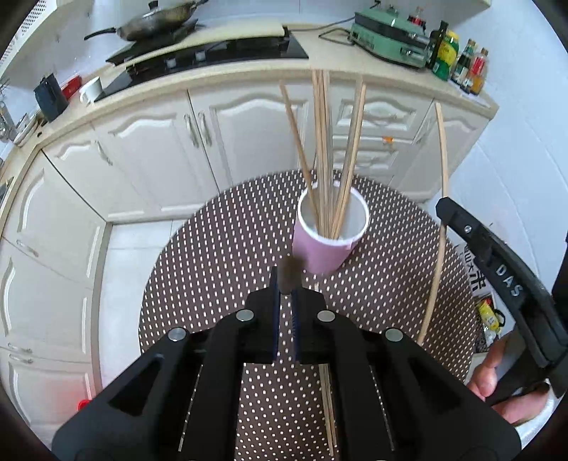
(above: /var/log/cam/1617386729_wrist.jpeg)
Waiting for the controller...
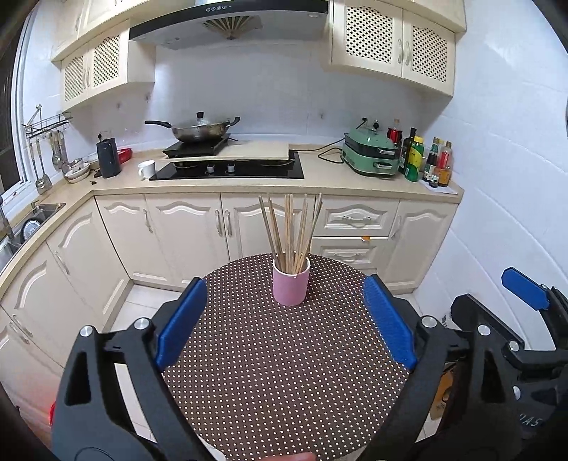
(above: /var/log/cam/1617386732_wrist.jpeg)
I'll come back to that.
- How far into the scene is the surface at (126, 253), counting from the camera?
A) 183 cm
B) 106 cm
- B
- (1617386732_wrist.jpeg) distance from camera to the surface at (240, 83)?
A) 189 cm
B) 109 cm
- B
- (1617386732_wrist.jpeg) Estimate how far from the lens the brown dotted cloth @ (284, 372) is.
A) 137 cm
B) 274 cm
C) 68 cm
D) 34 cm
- D
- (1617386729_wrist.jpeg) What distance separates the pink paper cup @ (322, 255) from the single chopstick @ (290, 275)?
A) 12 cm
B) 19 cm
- A
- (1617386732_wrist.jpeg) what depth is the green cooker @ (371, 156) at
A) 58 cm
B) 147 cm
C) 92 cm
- C
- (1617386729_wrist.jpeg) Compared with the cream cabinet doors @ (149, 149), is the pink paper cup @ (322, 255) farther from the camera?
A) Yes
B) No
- B
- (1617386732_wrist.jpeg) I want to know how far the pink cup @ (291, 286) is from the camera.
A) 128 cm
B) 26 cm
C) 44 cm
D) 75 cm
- C
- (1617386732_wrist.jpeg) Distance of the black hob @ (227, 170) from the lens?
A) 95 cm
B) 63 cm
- A
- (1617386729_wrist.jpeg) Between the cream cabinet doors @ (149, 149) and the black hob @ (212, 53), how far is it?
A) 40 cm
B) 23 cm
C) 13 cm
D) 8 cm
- A
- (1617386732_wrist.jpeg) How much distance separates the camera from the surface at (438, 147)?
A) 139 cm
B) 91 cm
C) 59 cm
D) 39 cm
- B
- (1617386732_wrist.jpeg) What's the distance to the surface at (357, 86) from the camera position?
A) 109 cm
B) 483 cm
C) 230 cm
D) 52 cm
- A
